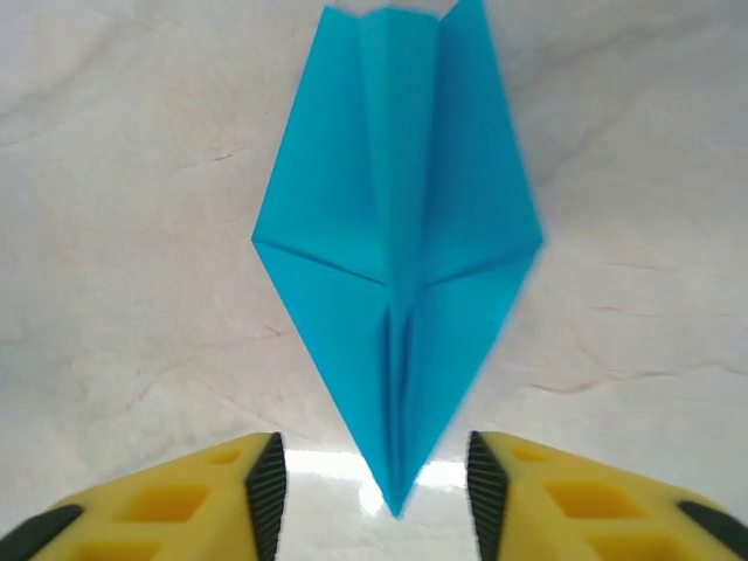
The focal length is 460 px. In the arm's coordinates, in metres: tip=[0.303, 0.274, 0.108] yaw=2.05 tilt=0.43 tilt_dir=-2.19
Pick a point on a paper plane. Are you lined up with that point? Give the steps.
Paper plane: pixel (397, 247)
Going straight down, the gripper lands at: (421, 353)
Error right in the image ≈ -0.009 m
Error up in the image ≈ 0.042 m
Image right, in the arm's axes = (cos(yaw), sin(yaw)) = (cos(2.05), sin(2.05)) = (-0.461, 0.887)
Image up, in the arm's axes = (-sin(yaw), cos(yaw)) = (-0.887, -0.461)
Move = error right * image right + error up * image up = -0.009 * (-0.461, 0.887) + 0.042 * (-0.887, -0.461) = (-0.033, -0.027) m
Target = tip + move = (0.303, 0.274) + (-0.033, -0.027) = (0.270, 0.247) m
Length of the move = sqrt((-0.033)^2 + (-0.027)^2) = 0.043 m
Lined up (within 0.02 m)? 0.043 >= 0.02, so no
